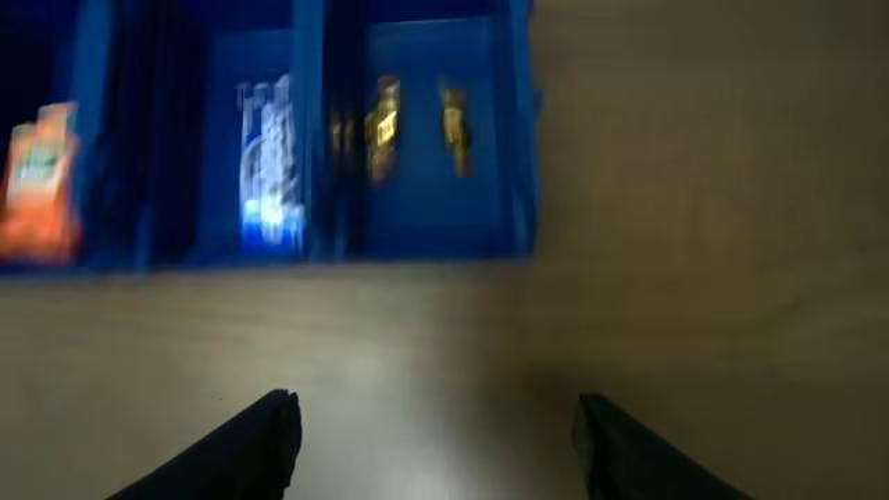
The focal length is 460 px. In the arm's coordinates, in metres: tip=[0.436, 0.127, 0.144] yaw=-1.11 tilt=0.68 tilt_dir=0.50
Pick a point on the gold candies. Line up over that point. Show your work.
Gold candies: at (378, 125)
Where the gripper would land: (454, 360)
Gap right in the image ≈ -0.049 m
Gap up in the image ≈ 0.138 m
Image right, in the arm's axes = (cos(yaw), sin(yaw)) = (cos(-1.11), sin(-1.11)) = (0.445, -0.896)
Image up, in the arm's axes = (-sin(yaw), cos(yaw)) = (0.896, 0.445)
Move = gap right × image right + gap up × image up = -0.049 × (0.445, -0.896) + 0.138 × (0.896, 0.445) = (0.102, 0.105) m
Target = tip + move = (0.436, 0.127) + (0.102, 0.105) = (0.538, 0.232) m
Length of the move = √(0.102² + 0.105²) = 0.146 m
Lined up already (within 0.02 m)? 0.146 ≥ 0.02, so no
